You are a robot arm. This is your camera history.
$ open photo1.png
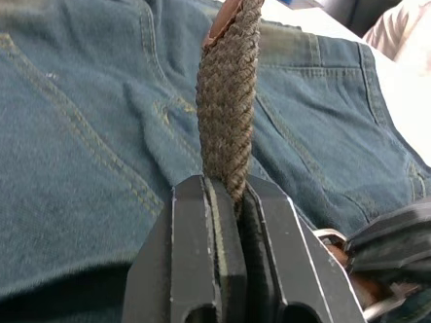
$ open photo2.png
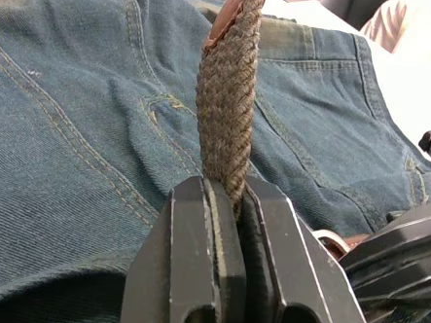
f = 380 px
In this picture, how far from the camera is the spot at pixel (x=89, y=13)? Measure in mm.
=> 274
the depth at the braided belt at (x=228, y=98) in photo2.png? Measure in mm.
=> 84
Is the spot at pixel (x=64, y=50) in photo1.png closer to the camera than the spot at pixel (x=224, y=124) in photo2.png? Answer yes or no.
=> no
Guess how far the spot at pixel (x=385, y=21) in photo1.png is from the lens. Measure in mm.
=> 985
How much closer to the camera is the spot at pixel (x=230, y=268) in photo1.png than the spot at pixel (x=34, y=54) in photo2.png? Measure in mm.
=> 176
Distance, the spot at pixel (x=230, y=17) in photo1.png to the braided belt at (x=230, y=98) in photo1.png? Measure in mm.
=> 19
